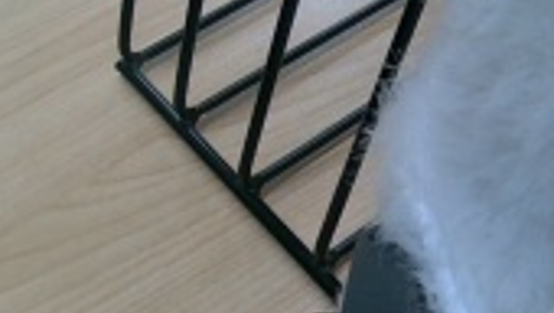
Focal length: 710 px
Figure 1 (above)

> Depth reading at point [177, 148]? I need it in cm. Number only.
21.1
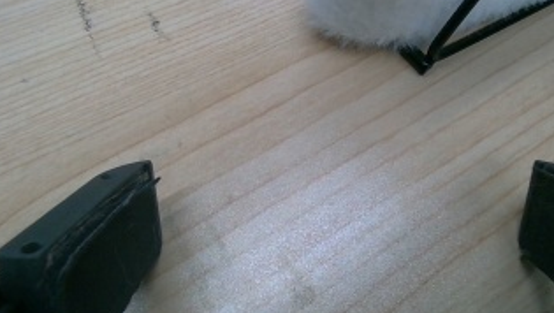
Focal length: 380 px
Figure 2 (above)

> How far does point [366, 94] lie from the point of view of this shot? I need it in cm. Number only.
11.6
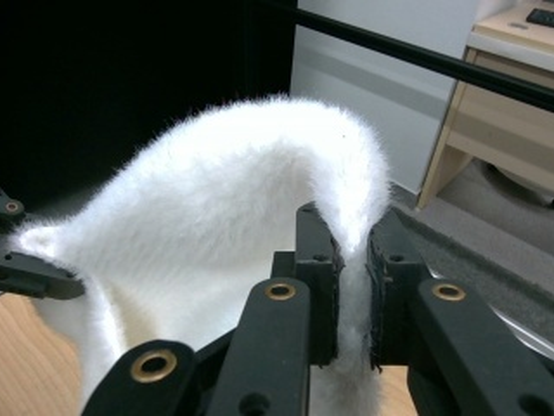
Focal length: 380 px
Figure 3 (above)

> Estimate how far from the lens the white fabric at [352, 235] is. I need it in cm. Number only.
9.3
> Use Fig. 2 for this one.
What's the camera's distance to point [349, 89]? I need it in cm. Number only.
11.8
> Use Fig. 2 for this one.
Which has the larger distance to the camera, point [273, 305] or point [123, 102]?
point [123, 102]
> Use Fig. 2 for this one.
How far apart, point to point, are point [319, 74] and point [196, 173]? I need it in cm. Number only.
4.9
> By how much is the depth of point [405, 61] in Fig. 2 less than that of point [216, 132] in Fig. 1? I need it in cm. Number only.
9.3
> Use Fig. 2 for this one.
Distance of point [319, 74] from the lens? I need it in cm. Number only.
12.1
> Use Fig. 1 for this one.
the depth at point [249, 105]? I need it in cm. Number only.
21.9
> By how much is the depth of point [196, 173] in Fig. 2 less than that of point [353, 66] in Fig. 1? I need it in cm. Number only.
11.5
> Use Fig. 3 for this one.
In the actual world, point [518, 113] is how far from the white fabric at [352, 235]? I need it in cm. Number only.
128.7
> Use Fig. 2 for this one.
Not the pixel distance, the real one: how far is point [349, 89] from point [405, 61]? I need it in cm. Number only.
2.2
